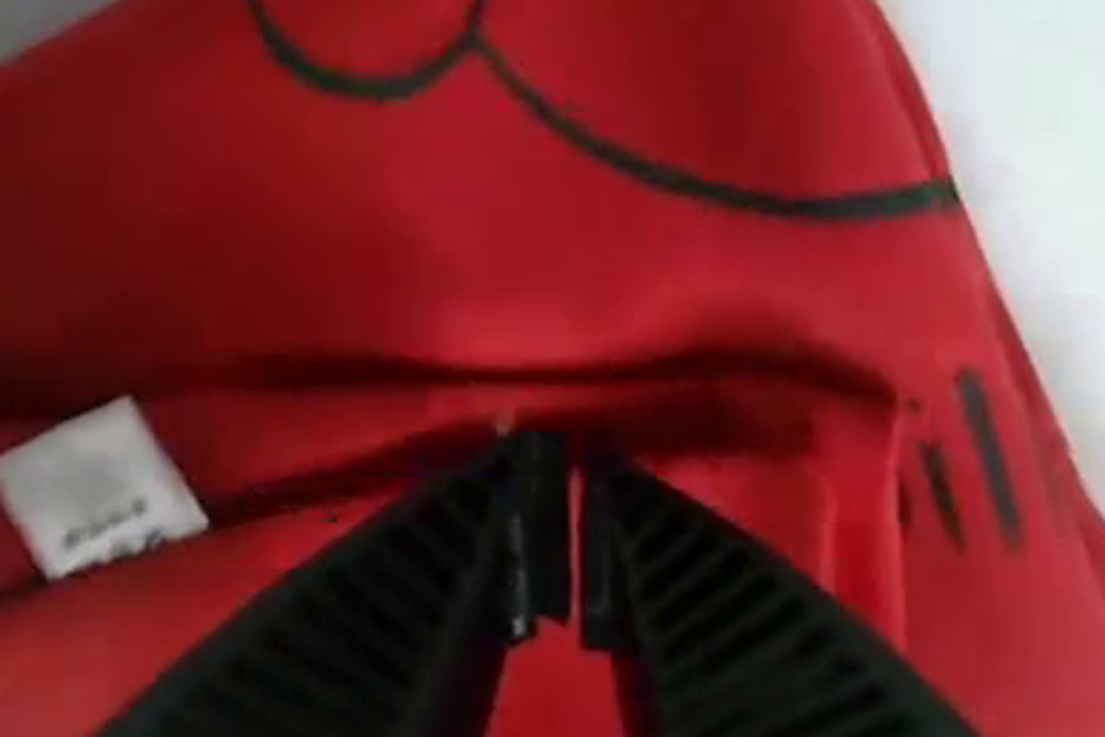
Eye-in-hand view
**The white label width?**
I'd say 18 mm.

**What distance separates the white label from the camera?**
About 143 mm.

